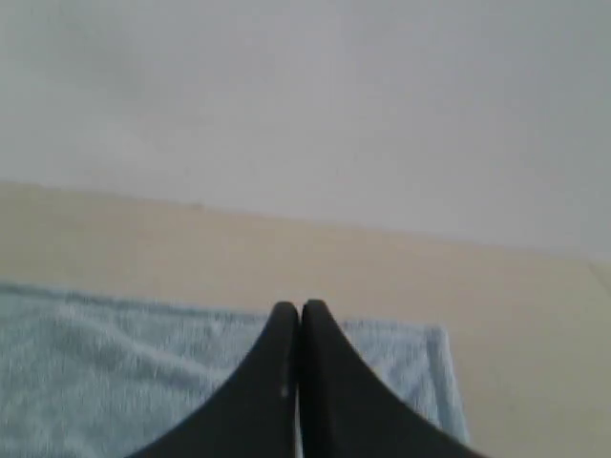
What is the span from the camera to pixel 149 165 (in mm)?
705

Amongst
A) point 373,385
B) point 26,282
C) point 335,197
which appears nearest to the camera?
point 373,385

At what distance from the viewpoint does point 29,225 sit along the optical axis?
0.641m

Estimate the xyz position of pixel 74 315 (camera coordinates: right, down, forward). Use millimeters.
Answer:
(-234, 109, 486)

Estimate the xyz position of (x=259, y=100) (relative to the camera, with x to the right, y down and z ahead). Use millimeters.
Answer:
(-59, -144, 626)

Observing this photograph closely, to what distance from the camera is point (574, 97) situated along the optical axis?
570mm

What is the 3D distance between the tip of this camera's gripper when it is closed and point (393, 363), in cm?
38.1

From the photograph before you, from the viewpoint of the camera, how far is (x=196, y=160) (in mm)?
693

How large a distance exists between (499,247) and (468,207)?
0.078m

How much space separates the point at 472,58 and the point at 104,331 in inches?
19.67

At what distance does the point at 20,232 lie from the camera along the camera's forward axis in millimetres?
625

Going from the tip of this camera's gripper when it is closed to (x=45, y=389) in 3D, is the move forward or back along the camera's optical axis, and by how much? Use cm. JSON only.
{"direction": "forward", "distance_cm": 28.7}

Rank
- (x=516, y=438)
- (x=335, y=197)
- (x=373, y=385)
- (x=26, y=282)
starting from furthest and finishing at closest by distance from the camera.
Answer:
(x=335, y=197), (x=26, y=282), (x=516, y=438), (x=373, y=385)

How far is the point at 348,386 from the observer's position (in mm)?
78

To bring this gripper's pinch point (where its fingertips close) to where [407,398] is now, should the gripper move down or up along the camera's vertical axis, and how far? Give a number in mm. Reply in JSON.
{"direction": "down", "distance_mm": 141}

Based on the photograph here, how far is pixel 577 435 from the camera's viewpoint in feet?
1.349

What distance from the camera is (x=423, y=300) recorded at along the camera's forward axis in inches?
22.30

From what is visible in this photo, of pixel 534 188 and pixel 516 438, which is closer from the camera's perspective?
pixel 516 438

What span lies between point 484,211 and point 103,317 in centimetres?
51.7

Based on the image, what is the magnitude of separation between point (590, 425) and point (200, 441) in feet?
1.572

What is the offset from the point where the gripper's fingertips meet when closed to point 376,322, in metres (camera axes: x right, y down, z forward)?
(0.081, 0.094, 0.401)

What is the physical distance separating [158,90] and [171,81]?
2.3 centimetres

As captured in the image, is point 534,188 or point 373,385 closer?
point 373,385

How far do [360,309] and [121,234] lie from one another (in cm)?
33.7

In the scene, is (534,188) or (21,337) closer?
(21,337)

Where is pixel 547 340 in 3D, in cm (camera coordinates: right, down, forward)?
(26.7, 14.4, 52.1)

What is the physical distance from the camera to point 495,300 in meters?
0.580
